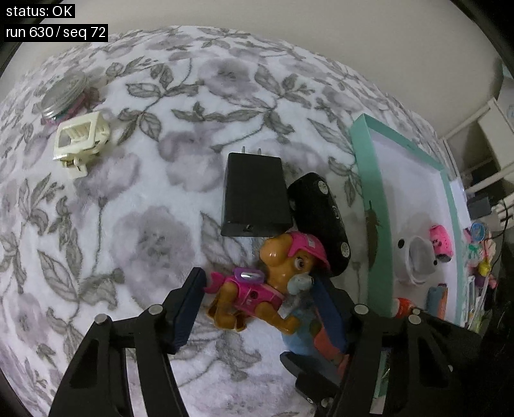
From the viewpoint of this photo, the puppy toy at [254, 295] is 0.105 m away.
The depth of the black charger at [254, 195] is 0.116 m.
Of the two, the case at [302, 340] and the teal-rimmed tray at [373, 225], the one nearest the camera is the case.
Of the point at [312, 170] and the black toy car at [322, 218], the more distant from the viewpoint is the point at [312, 170].
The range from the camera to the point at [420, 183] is 0.217 m.
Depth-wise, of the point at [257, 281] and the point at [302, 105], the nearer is the point at [257, 281].
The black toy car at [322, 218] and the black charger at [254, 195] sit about 0.046 m from each other.
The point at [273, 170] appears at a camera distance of 0.126 m.
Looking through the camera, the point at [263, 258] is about 0.112 m away.
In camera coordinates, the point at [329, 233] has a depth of 0.119 m.
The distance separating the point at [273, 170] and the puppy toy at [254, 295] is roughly 0.078 m.
